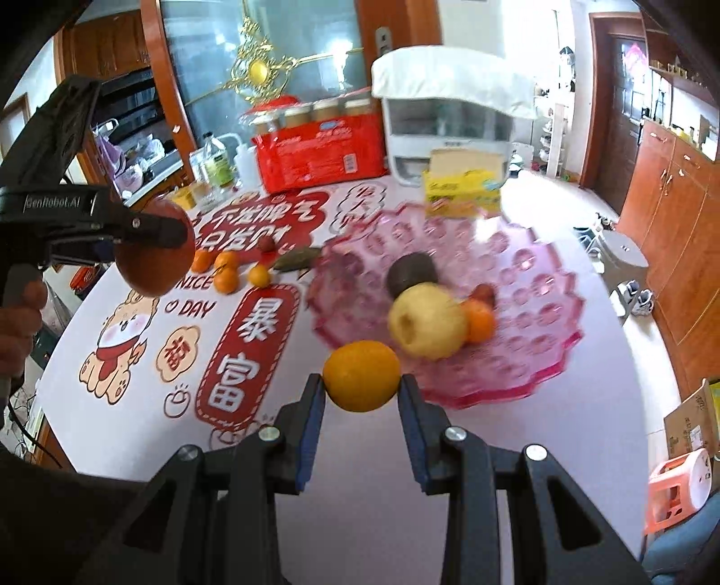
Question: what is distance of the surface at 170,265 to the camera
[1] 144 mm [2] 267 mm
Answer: [1] 144 mm

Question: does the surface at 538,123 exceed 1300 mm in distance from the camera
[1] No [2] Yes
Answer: [2] Yes

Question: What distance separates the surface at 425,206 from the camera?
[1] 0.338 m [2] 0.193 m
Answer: [1] 0.338 m

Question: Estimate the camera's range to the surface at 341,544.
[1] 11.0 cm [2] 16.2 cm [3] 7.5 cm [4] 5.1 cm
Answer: [2] 16.2 cm

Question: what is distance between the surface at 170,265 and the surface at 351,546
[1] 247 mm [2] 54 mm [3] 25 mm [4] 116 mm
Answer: [1] 247 mm

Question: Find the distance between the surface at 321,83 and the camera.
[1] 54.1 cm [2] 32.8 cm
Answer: [1] 54.1 cm

